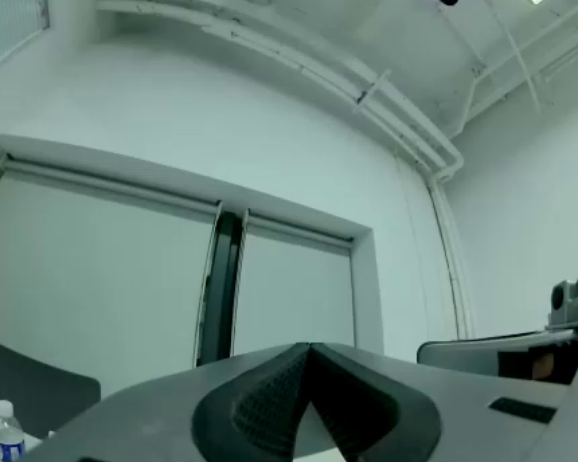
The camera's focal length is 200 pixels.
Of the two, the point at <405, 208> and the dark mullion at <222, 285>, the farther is the point at <405, 208>.
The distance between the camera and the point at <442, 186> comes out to 193.1 cm.
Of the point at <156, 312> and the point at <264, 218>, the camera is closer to the point at <156, 312>.
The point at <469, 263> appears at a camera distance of 147.8 cm.
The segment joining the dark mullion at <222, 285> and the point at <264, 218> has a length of 40.1 cm.
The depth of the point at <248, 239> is 102.1 cm.
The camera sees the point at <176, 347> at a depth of 68.9 cm.
